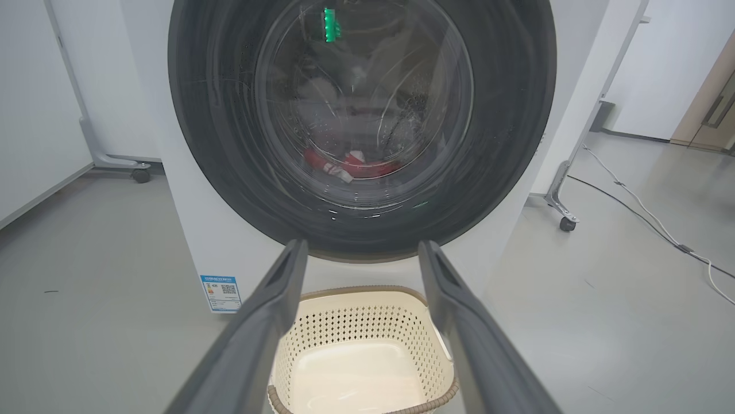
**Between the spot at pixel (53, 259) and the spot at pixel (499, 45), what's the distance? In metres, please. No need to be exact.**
Roughly 1.06 metres.

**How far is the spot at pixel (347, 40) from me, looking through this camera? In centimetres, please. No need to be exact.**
It's 37 centimetres away.

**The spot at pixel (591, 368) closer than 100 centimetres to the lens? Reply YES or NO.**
YES

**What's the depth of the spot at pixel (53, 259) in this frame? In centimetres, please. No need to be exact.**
I'd say 68 centimetres.

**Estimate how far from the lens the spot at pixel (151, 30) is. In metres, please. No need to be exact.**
Its depth is about 0.30 metres.

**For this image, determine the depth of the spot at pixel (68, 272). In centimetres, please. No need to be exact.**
About 65 centimetres from the camera.

